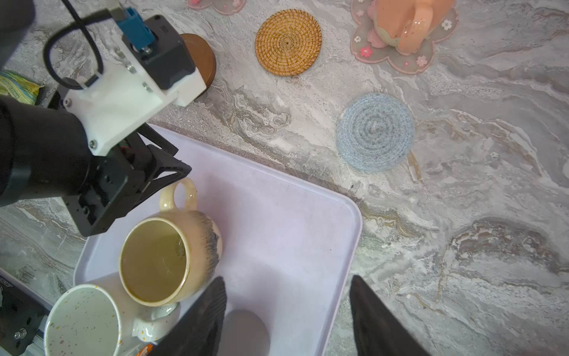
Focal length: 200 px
> what's the in-plane offset to the rattan disc seen at 288,42 from the tool tip's line
In meters, please. Answer in JSON. Positive means left and down.
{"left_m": -0.002, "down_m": -0.121}
> Please report the distance between the lens and the rattan disc seen at 288,42. In meters, please. Answer in JSON.
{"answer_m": 0.320}
